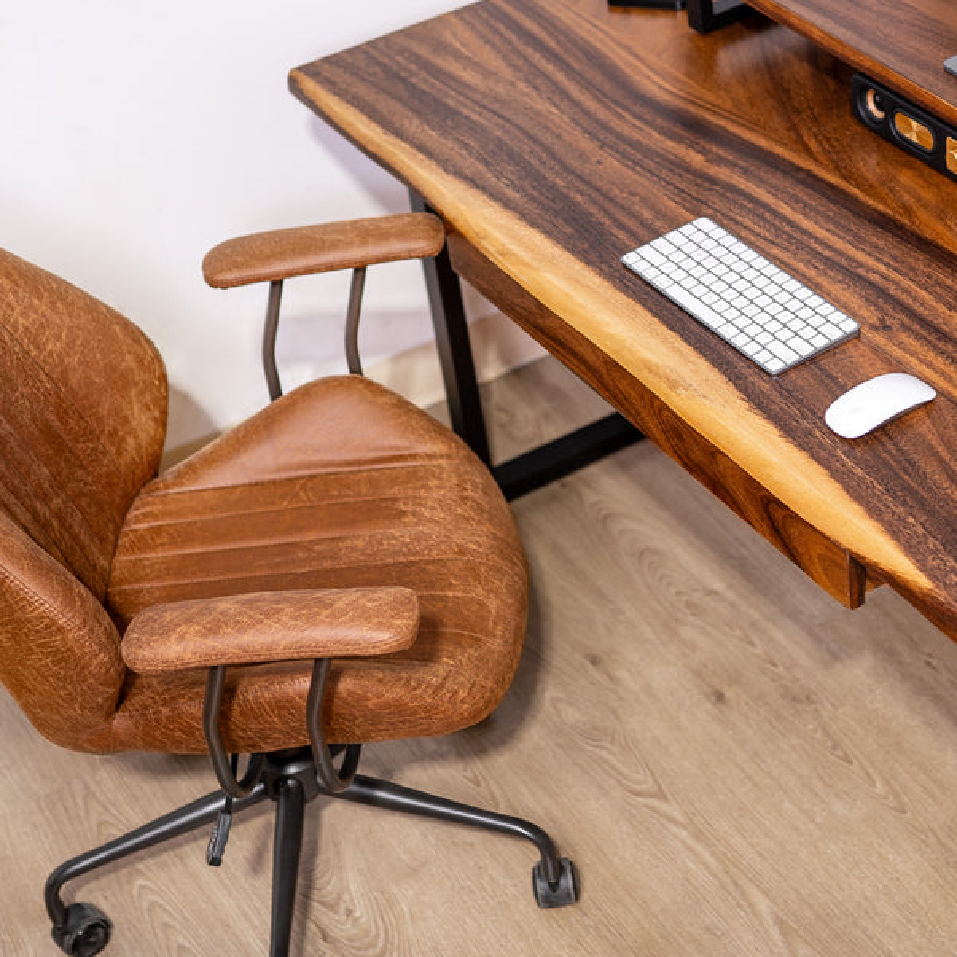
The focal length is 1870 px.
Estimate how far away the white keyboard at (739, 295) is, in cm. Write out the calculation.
Endpoints: (621, 259), (857, 335)
Actual size ≈ 28.3 cm
Apparent size = √((857 − 621)² + (335 − 259)²) = 248 px
Distance from the camera = focal length × actual size / apparent size = 1870 × 28.3 / 248 = 213.4 cm
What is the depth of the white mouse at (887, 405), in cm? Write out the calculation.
Endpoints: (828, 426), (920, 379)
Actual size ≈ 10.7 cm
Apparent size = √((920 − 828)² + (426 − 379)²) = 103 px
Distance from the camera = focal length × actual size / apparent size = 1870 × 10.7 / 103 = 194.3 cm
